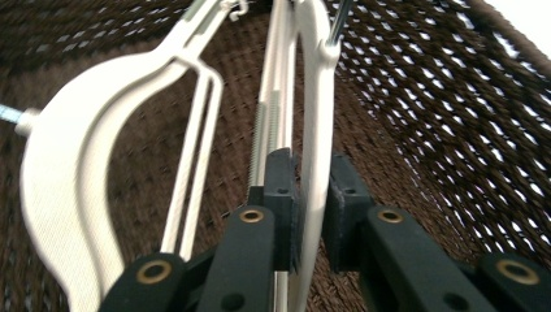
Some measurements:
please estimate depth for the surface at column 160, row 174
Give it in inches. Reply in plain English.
It's roughly 8.2 in from the lens.
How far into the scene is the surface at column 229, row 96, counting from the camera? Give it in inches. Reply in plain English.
Estimated at 9.5 in.
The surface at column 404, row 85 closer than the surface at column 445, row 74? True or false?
false
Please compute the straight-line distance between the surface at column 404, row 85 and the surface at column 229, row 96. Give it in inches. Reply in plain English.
approx 5.5 in
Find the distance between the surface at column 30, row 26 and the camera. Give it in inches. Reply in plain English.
Roughly 8.2 in.
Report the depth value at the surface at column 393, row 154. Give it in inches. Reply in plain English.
9.3 in from the camera.
